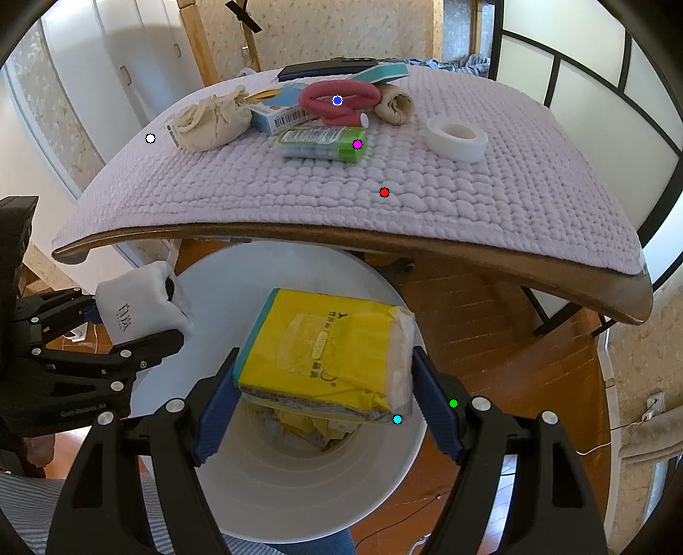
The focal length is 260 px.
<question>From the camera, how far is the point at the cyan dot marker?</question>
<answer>9.0 cm</answer>
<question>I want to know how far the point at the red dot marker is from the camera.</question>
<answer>14.1 cm</answer>
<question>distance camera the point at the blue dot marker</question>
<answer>16.8 cm</answer>
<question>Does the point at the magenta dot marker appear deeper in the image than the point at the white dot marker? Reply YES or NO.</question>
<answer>NO</answer>
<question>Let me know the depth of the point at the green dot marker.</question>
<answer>7.2 cm</answer>
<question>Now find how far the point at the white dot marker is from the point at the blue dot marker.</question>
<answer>29.0 cm</answer>
